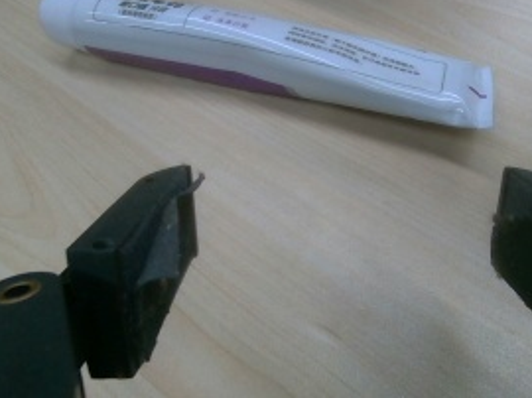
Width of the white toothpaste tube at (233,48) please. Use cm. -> The white toothpaste tube at (233,48): about 2.9 cm.
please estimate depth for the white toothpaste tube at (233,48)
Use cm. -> Looks like 17.0 cm.
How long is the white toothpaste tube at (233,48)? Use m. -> I'd put the white toothpaste tube at (233,48) at 0.197 m.
